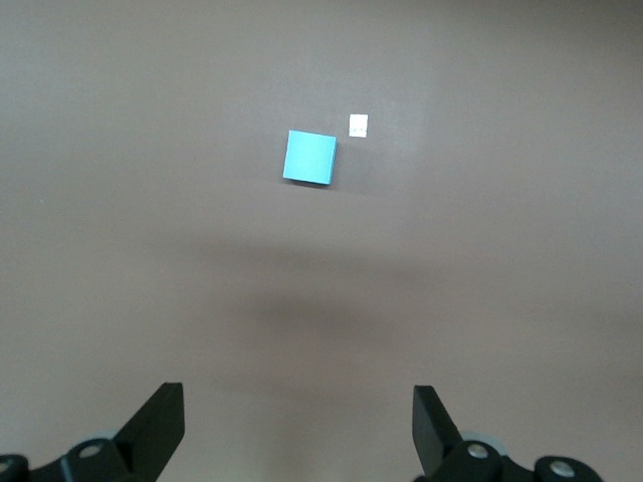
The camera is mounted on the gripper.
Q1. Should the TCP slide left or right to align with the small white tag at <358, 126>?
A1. right

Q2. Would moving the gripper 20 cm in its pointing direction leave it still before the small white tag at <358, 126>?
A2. yes

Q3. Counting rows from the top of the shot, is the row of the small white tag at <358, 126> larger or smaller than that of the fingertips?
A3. smaller

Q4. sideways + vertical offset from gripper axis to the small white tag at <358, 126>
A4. 5.6 cm to the right and 19.3 cm up

